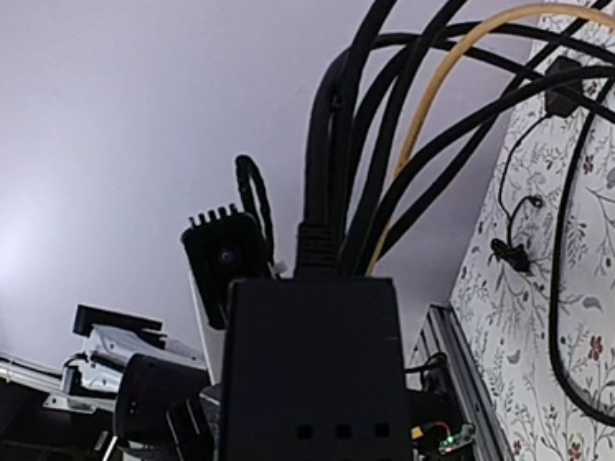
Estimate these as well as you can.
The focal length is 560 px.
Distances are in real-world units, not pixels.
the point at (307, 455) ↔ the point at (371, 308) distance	3 centimetres
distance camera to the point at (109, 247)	82 centimetres
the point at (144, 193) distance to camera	79 centimetres
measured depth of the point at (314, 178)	14 centimetres
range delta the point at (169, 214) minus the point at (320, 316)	70 centimetres
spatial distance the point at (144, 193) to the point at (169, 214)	5 centimetres
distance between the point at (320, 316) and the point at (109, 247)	79 centimetres
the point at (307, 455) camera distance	8 centimetres
